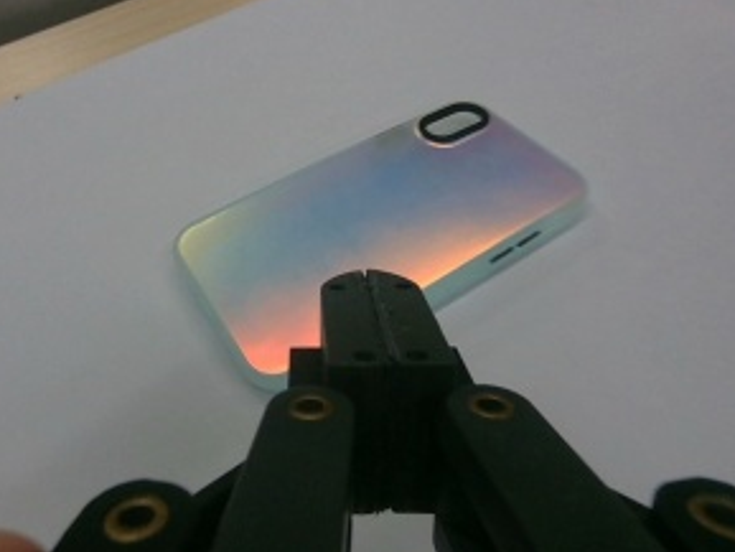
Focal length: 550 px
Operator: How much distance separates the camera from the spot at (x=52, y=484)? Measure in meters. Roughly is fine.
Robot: 0.15 m
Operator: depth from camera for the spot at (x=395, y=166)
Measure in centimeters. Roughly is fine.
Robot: 24 cm
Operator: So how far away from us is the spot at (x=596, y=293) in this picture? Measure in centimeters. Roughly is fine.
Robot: 20 cm
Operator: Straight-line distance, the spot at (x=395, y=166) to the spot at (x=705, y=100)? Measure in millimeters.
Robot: 156 mm
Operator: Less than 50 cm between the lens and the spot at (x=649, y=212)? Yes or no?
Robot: yes
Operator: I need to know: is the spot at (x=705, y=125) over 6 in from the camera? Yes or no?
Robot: yes
